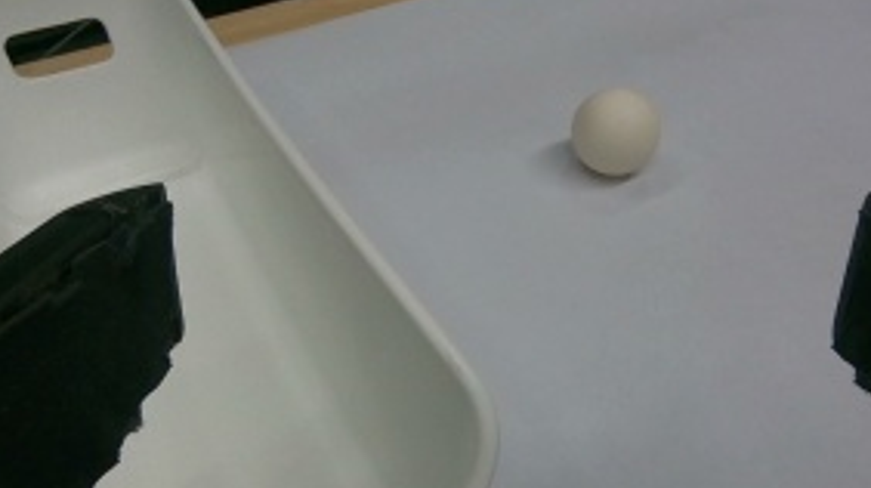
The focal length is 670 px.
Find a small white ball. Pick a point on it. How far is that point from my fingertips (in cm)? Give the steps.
Where the fingertips would meet: at (502, 233), depth ≈ 11.4 cm
Small white ball: at (616, 131), depth ≈ 29.4 cm
Forward = object depth - fingertip depth = 29.4 - 11.4 = 18.0 cm
Right of the fingertips ≈ 6.5 cm
Down from the fingertips ≈ -3.3 cm
Straight-line distance = √(forward² + right² + down²) = √(18.0² + 6.5² + (-3.3)²) = 19.4 cm
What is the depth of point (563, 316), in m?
0.249
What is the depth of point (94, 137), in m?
0.309
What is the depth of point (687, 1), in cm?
47.5
